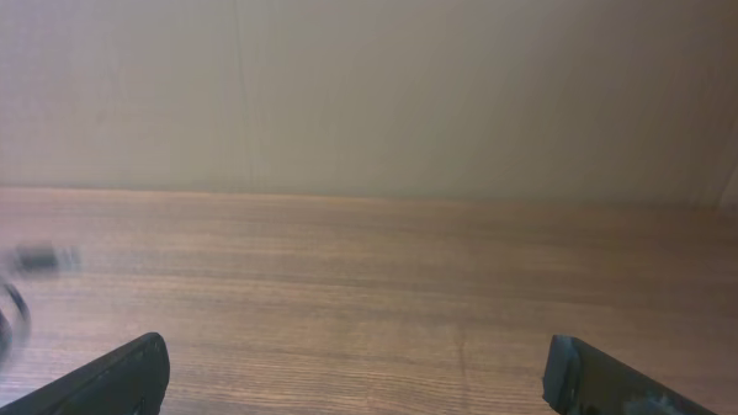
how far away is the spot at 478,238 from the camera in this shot 52.8 cm.
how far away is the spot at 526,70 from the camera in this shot 56.4 cm.
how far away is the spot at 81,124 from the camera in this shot 62.5 cm.
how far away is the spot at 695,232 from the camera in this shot 55.1 cm.
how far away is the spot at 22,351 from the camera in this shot 33.7 cm.
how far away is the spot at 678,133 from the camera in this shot 59.0 cm.
